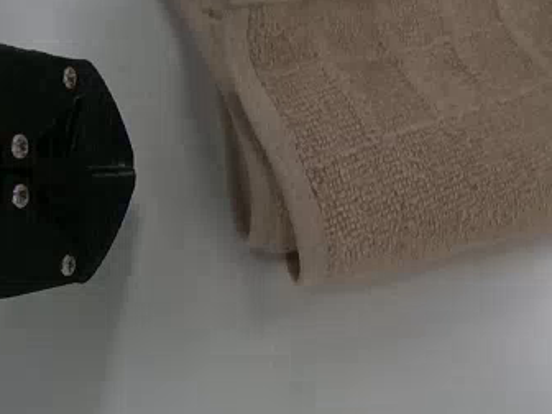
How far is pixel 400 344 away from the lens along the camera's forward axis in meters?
0.217

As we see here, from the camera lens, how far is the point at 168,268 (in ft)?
0.678

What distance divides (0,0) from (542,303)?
226 mm

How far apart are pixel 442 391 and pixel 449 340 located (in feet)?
0.060

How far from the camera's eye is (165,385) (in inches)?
7.54

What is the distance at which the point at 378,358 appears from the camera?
213mm

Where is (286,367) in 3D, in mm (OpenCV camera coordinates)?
(4, 49, 204)

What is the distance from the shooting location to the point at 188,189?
221mm

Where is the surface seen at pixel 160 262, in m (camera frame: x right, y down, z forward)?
(-0.035, 0.017, 0.207)

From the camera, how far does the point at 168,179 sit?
0.722ft

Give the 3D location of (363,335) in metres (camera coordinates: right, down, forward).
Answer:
(0.029, 0.043, 0.215)

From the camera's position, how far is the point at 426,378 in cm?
21.4

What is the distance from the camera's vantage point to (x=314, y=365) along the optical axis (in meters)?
0.206

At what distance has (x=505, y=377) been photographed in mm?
222
